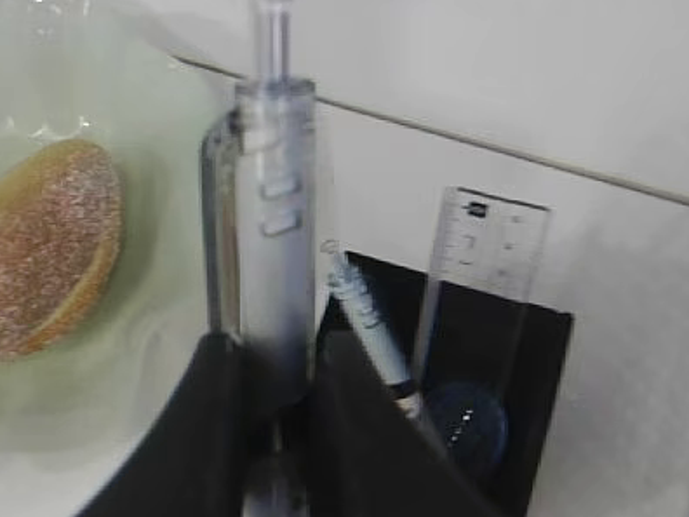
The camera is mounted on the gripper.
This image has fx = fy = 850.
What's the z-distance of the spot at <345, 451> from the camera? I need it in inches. 3.5
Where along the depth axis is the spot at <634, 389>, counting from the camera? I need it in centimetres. 35.3
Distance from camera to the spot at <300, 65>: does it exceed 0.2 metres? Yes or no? yes
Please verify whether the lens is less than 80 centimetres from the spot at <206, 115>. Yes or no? yes
